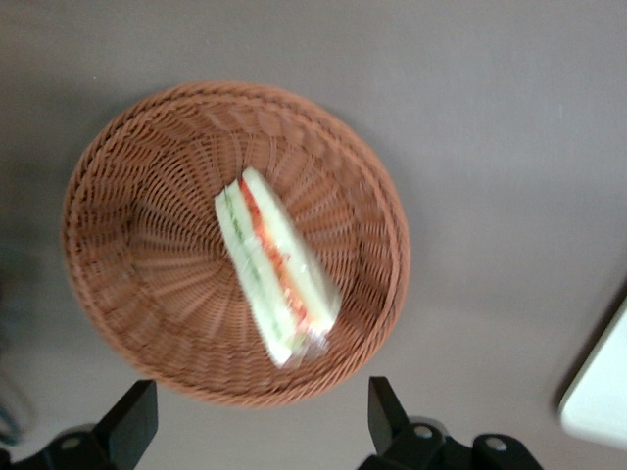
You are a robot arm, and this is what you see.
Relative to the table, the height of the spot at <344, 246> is 1.6cm.
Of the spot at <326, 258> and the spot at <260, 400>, the spot at <260, 400> is higher.
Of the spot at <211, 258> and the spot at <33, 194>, the spot at <211, 258> is higher.
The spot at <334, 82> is 0.0cm above the table.
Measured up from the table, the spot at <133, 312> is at 3.0cm.
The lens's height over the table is 34.6cm.
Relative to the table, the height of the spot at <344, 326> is 3.1cm.
